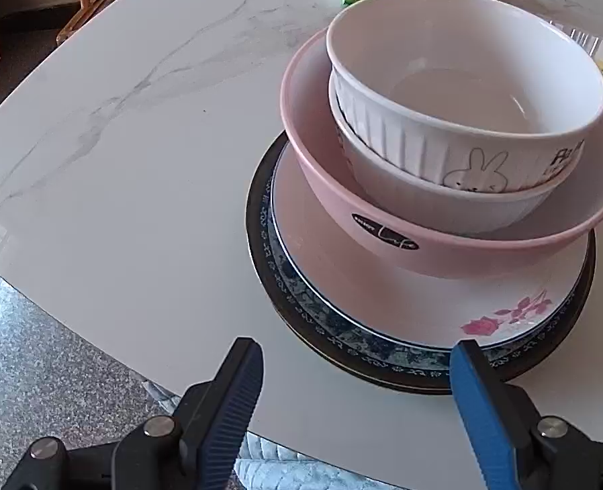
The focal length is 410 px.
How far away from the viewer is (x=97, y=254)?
251 mm

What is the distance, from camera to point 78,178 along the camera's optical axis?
0.289 m

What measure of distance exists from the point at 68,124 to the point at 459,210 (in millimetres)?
347

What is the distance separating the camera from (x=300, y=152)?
0.140 m

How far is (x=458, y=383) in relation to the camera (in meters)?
0.105

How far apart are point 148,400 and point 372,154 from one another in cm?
81.5

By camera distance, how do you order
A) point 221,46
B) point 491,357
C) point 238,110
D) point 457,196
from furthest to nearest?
point 221,46 → point 238,110 → point 491,357 → point 457,196

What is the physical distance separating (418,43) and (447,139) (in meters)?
0.090

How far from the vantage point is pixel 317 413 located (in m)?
0.192

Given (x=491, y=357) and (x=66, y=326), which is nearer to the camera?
(x=491, y=357)

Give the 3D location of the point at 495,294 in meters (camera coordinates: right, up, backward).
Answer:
(0.098, -0.026, -0.192)

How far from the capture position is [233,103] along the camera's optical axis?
312 millimetres

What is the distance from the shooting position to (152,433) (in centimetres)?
7.6

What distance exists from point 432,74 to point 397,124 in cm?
8.1

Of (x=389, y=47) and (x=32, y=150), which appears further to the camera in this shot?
(x=32, y=150)

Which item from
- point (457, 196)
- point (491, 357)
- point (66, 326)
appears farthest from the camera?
point (66, 326)

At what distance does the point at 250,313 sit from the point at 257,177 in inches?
2.99

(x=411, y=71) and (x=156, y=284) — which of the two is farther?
(x=156, y=284)

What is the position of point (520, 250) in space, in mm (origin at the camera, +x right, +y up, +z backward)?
(68, -2, -116)

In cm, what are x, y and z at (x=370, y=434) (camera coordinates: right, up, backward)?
(3.1, -9.3, -18.4)

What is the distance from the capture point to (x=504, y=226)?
14.3cm

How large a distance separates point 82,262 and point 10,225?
0.318ft

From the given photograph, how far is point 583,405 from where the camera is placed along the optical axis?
173mm
